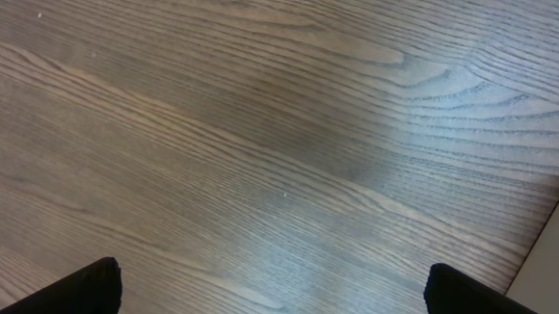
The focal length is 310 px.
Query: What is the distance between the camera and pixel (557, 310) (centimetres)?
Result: 22.3
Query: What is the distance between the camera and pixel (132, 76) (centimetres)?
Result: 33.4
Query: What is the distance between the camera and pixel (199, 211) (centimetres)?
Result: 34.7
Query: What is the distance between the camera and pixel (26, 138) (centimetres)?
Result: 38.7
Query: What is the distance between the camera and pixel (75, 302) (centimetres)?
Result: 7.3
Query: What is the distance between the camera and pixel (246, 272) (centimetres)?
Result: 34.8
